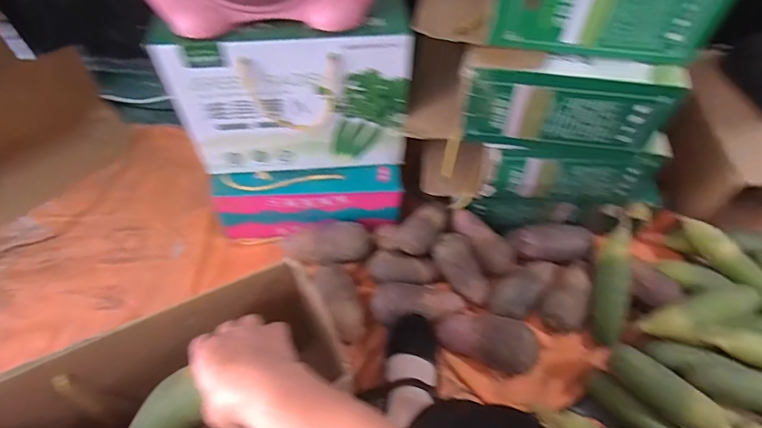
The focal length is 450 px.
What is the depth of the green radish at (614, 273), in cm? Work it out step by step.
Endpoints: (621, 218), (612, 345)
True span ≈ 22.1 cm
Span in pixels = √((621 − 612)² + (345 − 218)²) = 127 px
Distance from the camera = focal length × true span / span in pixels = 450 × 22.1 / 127 = 78.3 cm
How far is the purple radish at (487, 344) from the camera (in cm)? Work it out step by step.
Endpoints: (438, 322), (538, 357)
True span ≈ 17.4 cm
Span in pixels = √((538 − 438)² + (357 − 322)²) = 106 px
Distance from the camera = focal length × true span / span in pixels = 450 × 17.4 / 106 = 73.9 cm
